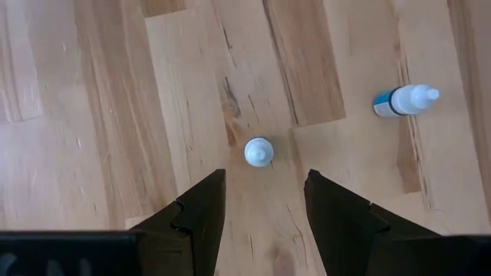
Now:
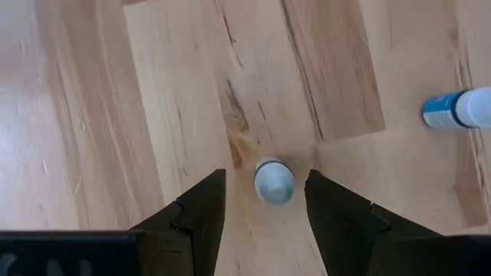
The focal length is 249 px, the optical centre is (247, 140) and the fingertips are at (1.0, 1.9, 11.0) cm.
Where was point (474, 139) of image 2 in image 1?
[411, 124]
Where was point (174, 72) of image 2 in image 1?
[184, 71]
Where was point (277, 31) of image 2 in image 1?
[264, 39]
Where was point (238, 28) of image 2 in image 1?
[234, 37]
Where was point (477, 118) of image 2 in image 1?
[405, 108]
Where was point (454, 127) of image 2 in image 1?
[393, 115]
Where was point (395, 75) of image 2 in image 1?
[353, 75]
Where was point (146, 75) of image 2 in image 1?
[161, 73]
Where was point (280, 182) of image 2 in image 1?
[264, 153]
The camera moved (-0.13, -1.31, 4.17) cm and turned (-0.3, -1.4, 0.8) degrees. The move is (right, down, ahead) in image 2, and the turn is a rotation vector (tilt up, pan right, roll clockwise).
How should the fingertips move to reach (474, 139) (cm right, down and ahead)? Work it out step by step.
Same point in image 1: (411, 124)
Lens distortion: small
Without the rotation = (411, 124) rotated by (0.3, 1.4, -0.8) degrees = (420, 120)
Shift in x = 420 - 474 = -54 px
Pixels from centre = 420 - 247 = 173 px
Depth = (focal length * move right - pixels from centre * move ahead) / shift = (249 * (-0.13) - 173 * 4.17) / (-54) = (-32.37 - 721.41) / (-54) = -753.78 / (-54) = 14.0 cm
Right of the camera = (x - centre x) * depth / focal length = (474 - 247) * 14.0 / 249 = 12.8 cm
Down from the camera = (y - centre y) * depth / focal length = (139 - 140) * 14.0 / 249 = -0.1 cm
From the fingertips = (right, down, depth) - fingertips = (12.8, -0.1, 14.0) - (1.0, 1.9, 11.0) = (11.8, -2.0, 3.0) cm
Between the fingers? no
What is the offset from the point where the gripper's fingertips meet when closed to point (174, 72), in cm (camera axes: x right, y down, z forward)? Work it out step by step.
Same point in image 1: (184, 71)
Lens distortion: small
Without the rotation = (184, 71) rotated by (0.3, 1.4, -0.8) degrees = (189, 71)
Shift in x = 189 - 174 = 15 px
Pixels from centre = 189 - 247 = -58 px
Depth = (focal length * move right - pixels from centre * move ahead) / shift = (249 * (-0.13) - (-58) * 4.17) / 15 = (-32.37 - (-241.86)) / 15 = 209.49 / 15 = 14.0 cm
Right of the camera = (x - centre x) * depth / focal length = (174 - 247) * 14.0 / 249 = -4.1 cm
Down from the camera = (y - centre y) * depth / focal length = (72 - 140) * 14.0 / 249 = -3.8 cm
From the fingertips = (right, down, depth) - fingertips = (-4.1, -3.8, 14.0) - (1.0, 1.9, 11.0) = (-5.1, -5.7, 3.0) cm
Between the fingers? no
